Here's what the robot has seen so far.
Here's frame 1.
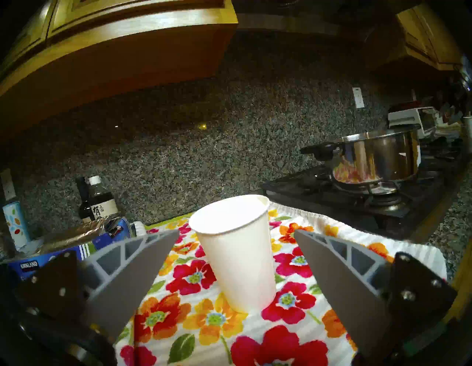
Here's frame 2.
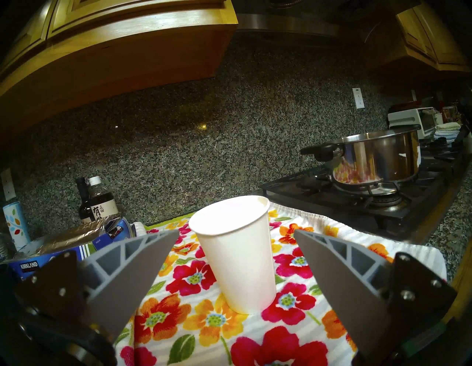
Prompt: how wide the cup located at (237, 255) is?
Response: About 0.064 m

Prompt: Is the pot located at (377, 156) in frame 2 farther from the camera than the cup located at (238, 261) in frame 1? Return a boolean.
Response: True

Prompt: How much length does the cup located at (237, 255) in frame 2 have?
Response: About 0.125 m

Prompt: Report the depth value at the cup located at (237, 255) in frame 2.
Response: About 0.150 m

